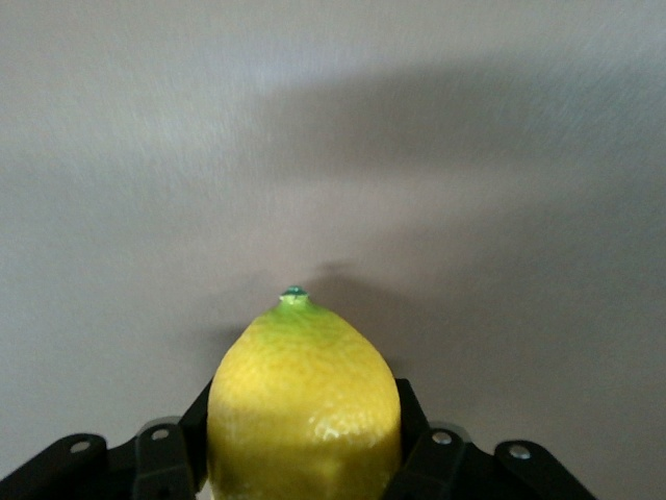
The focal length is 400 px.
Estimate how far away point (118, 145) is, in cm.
14.4
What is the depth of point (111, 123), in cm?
14.2
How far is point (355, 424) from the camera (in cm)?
10.8
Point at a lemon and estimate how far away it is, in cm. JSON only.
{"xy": [304, 403], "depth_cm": 10.7}
